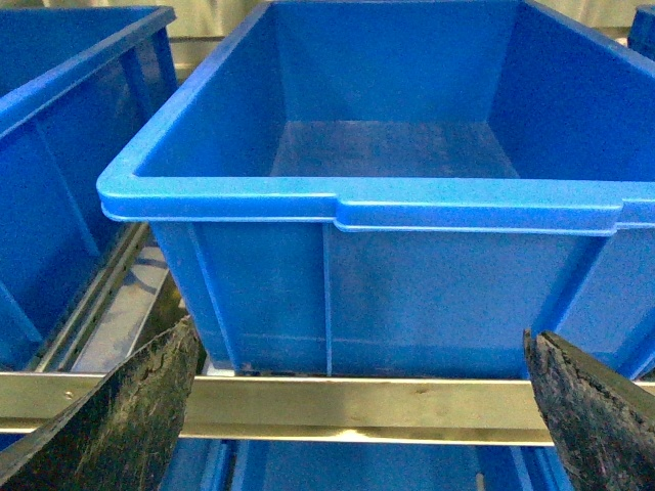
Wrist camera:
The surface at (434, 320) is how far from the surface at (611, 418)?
I get 17 centimetres.

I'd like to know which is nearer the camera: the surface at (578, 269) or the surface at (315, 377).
Closer: the surface at (578, 269)

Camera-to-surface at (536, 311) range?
22 centimetres from the camera.

